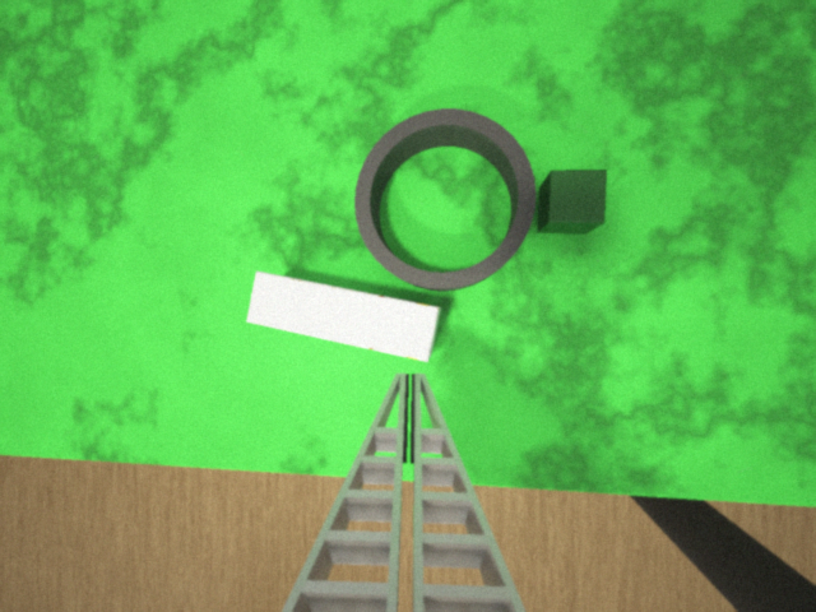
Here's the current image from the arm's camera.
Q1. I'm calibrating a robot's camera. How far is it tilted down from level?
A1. 82 degrees.

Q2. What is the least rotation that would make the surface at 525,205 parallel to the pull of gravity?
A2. 90 degrees.

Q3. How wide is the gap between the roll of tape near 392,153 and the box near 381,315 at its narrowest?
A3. 9 mm.

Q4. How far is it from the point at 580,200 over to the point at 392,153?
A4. 99 mm.

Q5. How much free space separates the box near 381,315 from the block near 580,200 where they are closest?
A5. 68 mm.

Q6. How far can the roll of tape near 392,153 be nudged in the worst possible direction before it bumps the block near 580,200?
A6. 6 mm.

